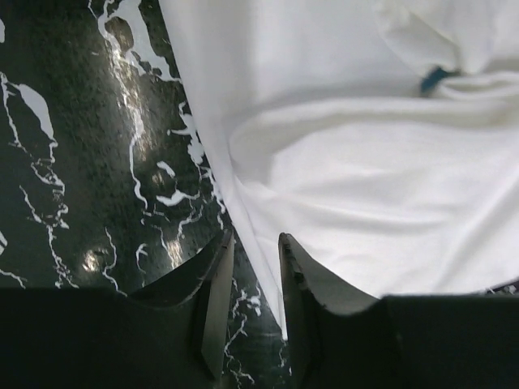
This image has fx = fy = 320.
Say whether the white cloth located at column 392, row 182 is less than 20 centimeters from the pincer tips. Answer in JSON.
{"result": true}
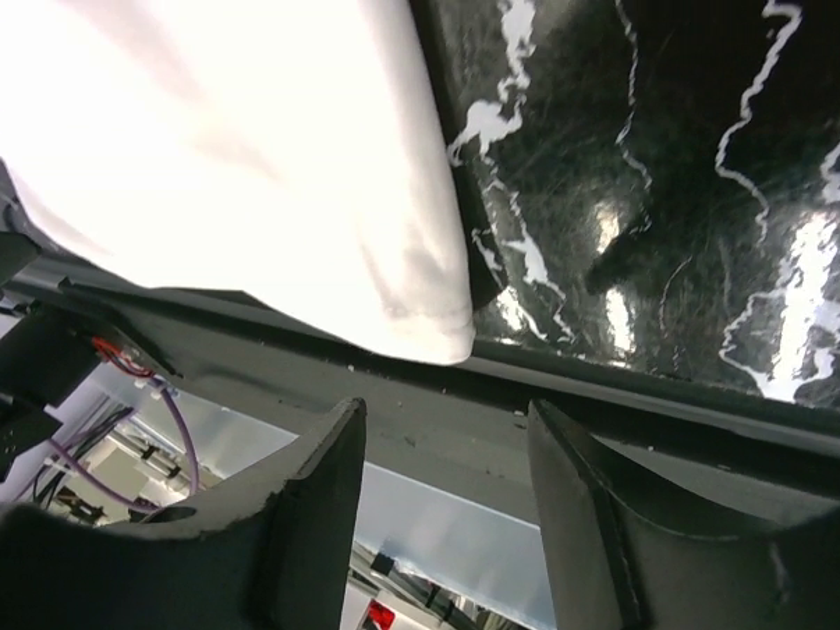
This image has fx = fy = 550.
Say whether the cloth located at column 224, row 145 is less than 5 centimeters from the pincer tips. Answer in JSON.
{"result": false}
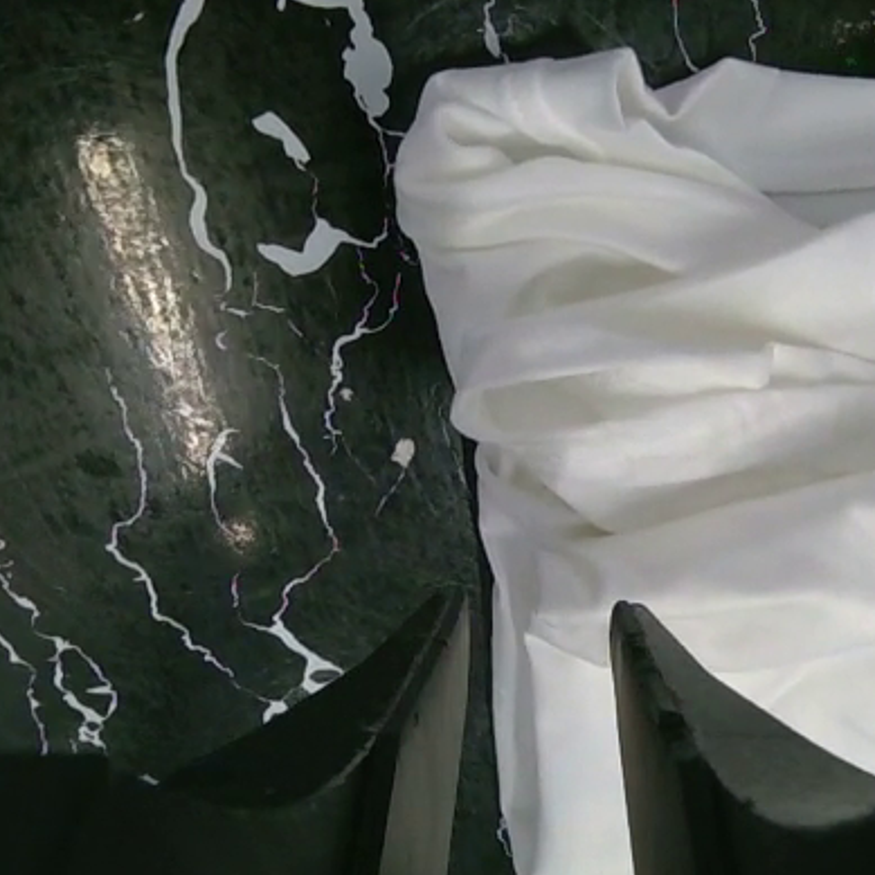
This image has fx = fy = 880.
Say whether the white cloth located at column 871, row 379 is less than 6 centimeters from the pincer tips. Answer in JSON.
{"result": false}
